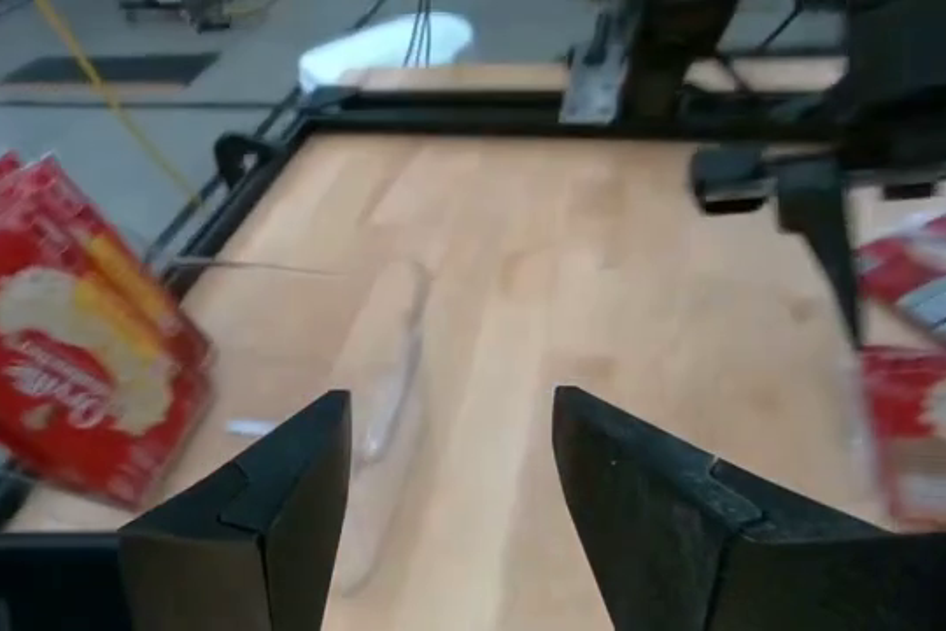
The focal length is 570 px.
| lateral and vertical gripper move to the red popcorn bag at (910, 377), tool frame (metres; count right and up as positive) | (0.275, -0.082) |
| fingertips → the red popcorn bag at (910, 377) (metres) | 0.344 |
